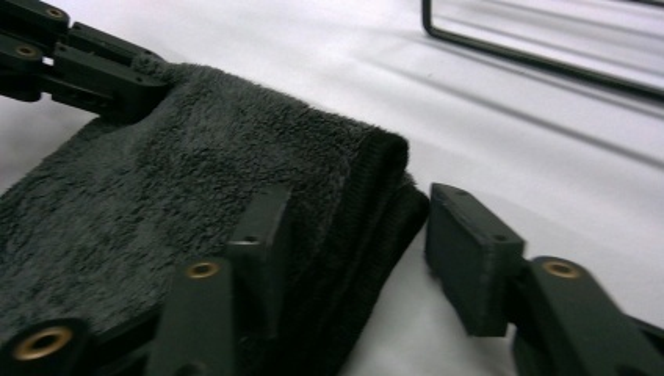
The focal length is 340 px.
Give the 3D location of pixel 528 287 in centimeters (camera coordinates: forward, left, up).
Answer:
(6.4, -3.7, -1.9)

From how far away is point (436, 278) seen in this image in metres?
0.105

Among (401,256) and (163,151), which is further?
(163,151)

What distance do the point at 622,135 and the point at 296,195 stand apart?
11.2cm

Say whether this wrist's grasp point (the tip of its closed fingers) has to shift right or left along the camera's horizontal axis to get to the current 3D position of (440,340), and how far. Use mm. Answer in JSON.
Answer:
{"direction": "right", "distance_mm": 22}

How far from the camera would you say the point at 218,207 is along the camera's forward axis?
0.094 metres

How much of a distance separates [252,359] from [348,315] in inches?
1.31

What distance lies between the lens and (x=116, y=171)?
131 millimetres

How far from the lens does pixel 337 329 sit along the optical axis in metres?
0.096

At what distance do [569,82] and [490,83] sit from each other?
0.028 meters

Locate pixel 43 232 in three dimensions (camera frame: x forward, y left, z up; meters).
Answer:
(0.108, 0.092, -0.014)

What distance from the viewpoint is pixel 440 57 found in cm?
14.9

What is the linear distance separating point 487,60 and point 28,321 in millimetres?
182

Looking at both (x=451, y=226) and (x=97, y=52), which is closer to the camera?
(x=451, y=226)

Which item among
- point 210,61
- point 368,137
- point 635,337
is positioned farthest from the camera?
point 210,61

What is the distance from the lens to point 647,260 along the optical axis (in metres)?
0.095

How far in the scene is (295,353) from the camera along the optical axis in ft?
0.260

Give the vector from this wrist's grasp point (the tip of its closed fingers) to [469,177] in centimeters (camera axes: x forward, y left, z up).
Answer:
(0.7, -3.9, 1.0)

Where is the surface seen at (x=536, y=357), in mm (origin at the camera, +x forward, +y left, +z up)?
(61, -37, -31)

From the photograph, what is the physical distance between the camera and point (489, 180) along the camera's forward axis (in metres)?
0.117

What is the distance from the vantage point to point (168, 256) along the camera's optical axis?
0.092 meters

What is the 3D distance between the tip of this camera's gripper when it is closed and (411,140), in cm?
3.8

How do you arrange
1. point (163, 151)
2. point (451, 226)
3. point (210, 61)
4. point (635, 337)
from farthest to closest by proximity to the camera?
point (210, 61), point (163, 151), point (451, 226), point (635, 337)

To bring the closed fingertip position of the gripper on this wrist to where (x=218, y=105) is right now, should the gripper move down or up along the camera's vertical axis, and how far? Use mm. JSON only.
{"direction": "up", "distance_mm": 39}

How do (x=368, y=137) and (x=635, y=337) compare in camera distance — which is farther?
(x=368, y=137)

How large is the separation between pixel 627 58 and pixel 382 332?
0.136 meters

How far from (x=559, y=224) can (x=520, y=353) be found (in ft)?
0.181
